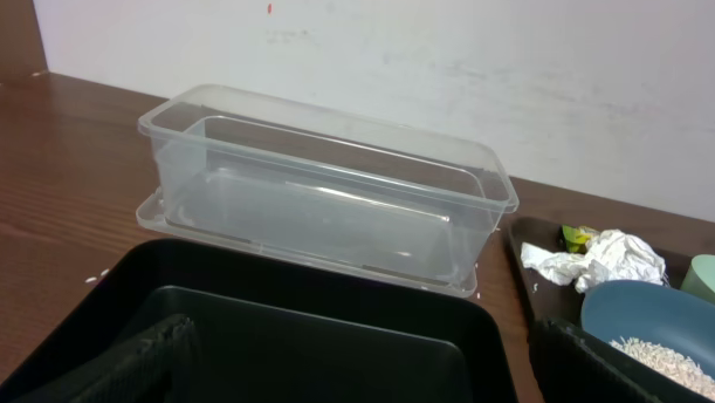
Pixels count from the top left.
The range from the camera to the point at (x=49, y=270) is 11 inches.
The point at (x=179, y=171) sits 13 inches from the camera.
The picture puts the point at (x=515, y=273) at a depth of 16 inches.
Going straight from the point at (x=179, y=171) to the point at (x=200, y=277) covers 4 inches.
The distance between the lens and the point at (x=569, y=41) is 20 inches.
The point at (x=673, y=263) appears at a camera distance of 18 inches.
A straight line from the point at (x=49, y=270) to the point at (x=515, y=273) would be 16 inches long.
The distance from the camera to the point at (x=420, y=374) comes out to 11 inches.
